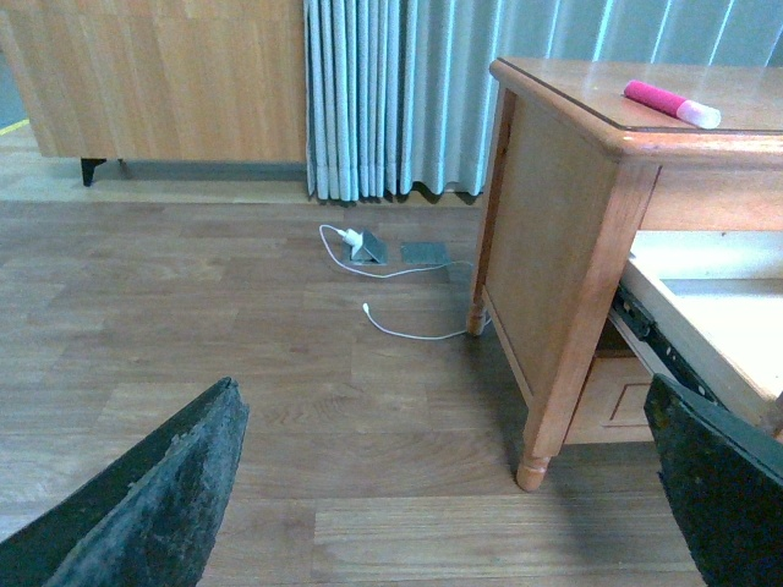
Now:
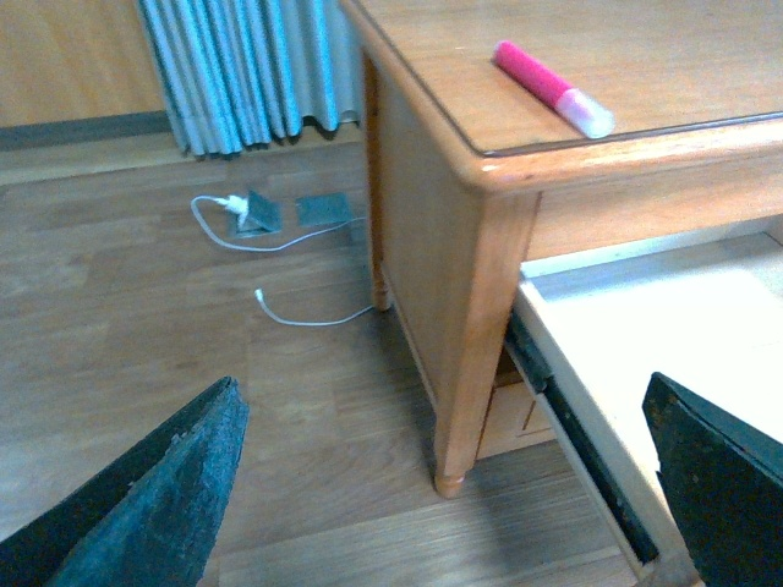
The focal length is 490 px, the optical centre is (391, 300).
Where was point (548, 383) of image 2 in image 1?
[652, 328]
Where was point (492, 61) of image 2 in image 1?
[622, 94]
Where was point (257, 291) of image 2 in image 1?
[364, 305]
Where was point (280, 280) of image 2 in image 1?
[385, 300]
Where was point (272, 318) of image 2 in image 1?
[376, 327]
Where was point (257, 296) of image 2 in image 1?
[364, 309]
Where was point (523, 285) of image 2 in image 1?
[632, 259]
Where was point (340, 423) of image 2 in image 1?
[431, 416]
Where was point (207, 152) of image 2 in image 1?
[329, 197]
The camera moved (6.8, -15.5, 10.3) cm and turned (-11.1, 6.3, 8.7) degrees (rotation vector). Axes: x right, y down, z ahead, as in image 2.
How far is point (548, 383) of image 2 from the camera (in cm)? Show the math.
In image 1: (652, 328)
Lens distortion: small
Without the rotation = (652, 328) rotated by (11.1, -6.3, -8.7) degrees = (584, 199)
Shift in y = 199 - 383 = -184 px
Pixels from centre = 199 - 300 = -101 px
Depth = (focal length · move down - pixels from centre · move ahead) / shift = (490 · (-15.5) - (-101) · 10.3) / (-184) = (-7595 - (-1040.3)) / (-184) = -6554.7 / (-184) = 35.6 cm
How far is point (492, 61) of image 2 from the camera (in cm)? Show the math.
In image 1: (622, 94)
Lens distortion: small
Without the rotation = (622, 94) rotated by (11.1, -6.3, -8.7) degrees = (538, -49)
Shift in y = -49 - 61 = -110 px
Pixels from centre = -49 - 300 = -349 px
Depth = (focal length · move down - pixels from centre · move ahead) / shift = (490 · (-15.5) - (-349) · 10.3) / (-110) = (-7595 - (-3594.7)) / (-110) = -4000.3 / (-110) = 36.4 cm
